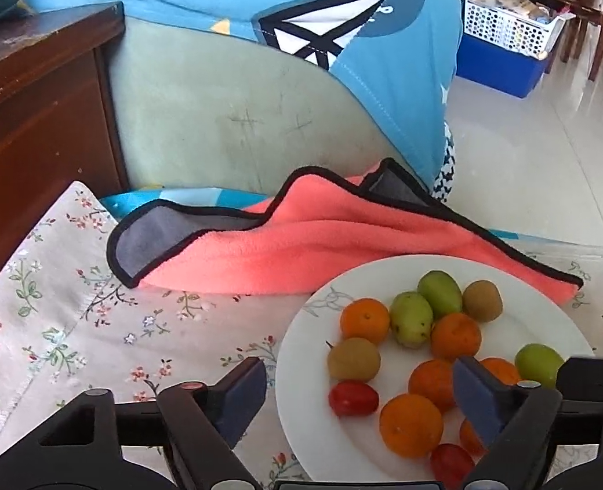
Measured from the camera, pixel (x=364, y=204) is 31.0 centimetres away.
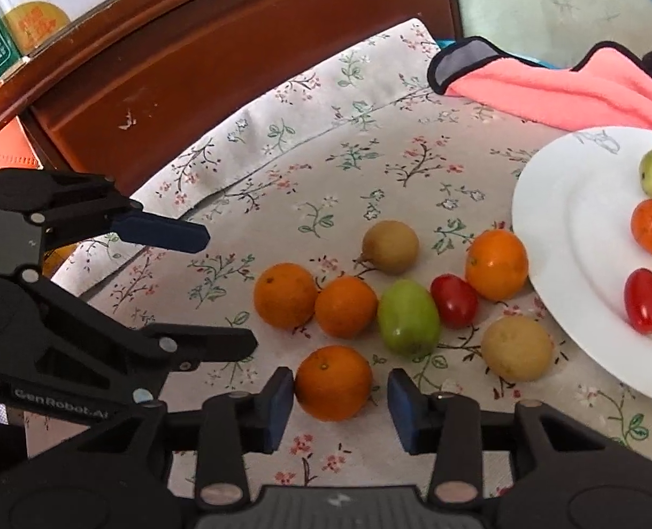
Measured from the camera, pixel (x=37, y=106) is 23.4 centimetres away.
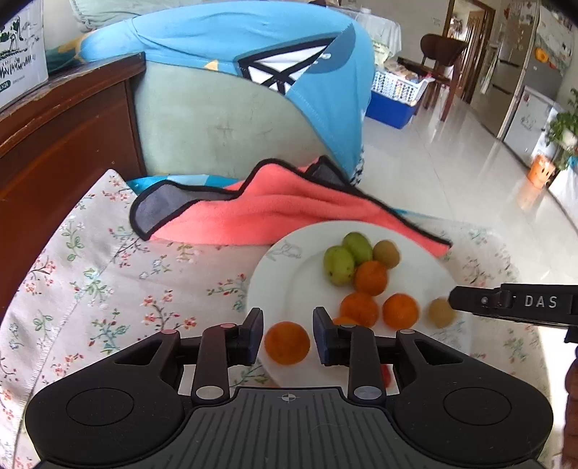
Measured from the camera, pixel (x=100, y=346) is 17.2 centimetres away.
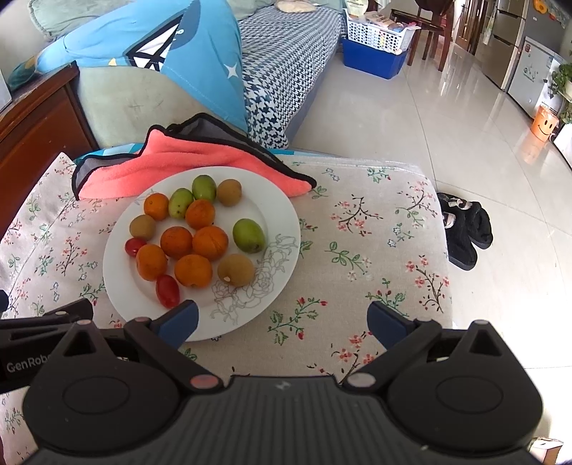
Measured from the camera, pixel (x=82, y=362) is 5.2 centimetres away.
